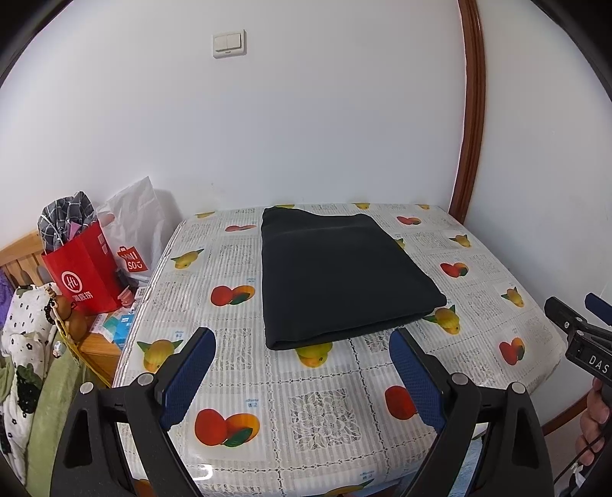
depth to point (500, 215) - 0.56 metres
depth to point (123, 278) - 0.62 metres
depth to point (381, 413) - 0.24 metres
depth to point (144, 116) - 0.48 metres
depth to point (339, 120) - 0.56 metres
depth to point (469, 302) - 0.38 metres
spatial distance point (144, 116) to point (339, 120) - 0.58 metres
